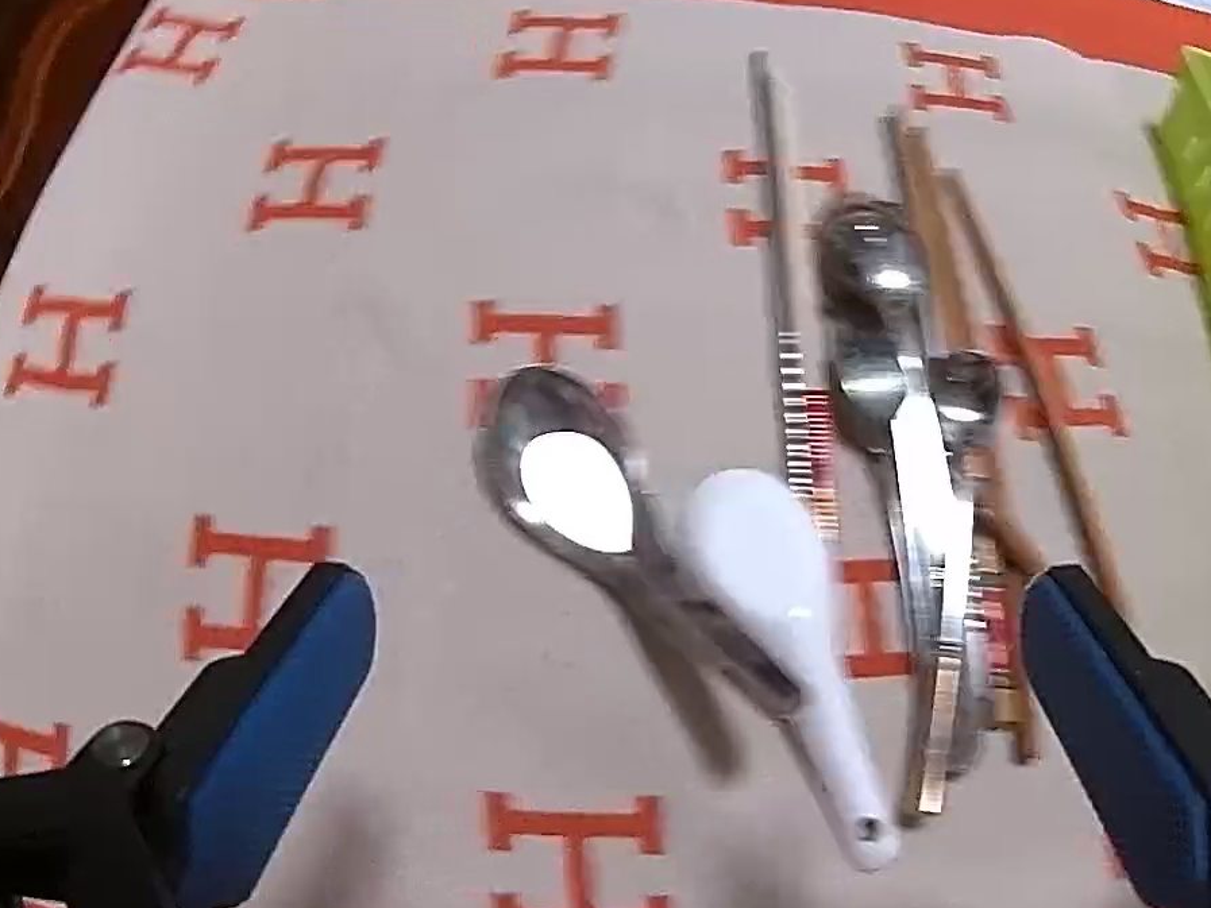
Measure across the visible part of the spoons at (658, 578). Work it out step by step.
Actual size ≈ 12.3 cm
Endpoints: (495, 391), (779, 717)
Apparent size = √((779 − 495)² + (717 − 391)²) = 432 px
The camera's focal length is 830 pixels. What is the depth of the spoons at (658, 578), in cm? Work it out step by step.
Depth = focal length × actual size / apparent size = 830 × 12.3 / 432 = 23.6 cm
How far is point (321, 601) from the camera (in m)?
0.096
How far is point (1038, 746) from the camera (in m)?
0.211
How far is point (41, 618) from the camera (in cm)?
18.8
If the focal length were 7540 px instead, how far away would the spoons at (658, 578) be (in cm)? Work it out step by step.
Depth = focal length × actual size / apparent size = 7540 × 12.3 / 432 = 214.7 cm
